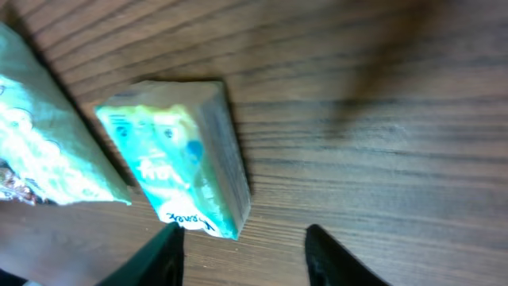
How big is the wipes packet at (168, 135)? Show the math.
True size ≈ 7.1 cm
Edge pixels: (154, 82), (193, 229)
Apparent size = √((193 − 154)² + (229 − 82)²) = 152 px
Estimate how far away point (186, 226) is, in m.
0.128
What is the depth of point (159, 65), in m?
0.112
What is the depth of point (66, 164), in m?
0.144
